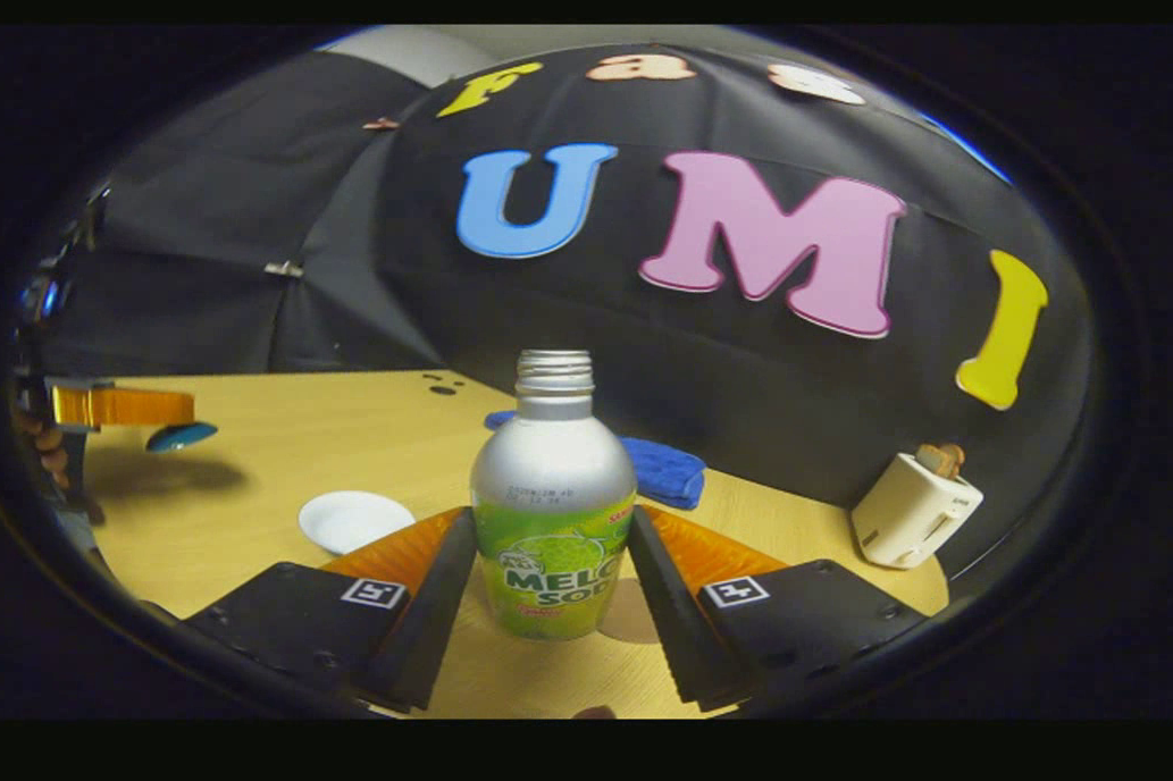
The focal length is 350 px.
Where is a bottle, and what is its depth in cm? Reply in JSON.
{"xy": [552, 481], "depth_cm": 10.8}
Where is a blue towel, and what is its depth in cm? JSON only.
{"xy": [668, 467], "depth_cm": 46.5}
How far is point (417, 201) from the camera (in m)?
0.545
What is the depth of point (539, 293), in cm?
55.3
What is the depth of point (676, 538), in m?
0.111
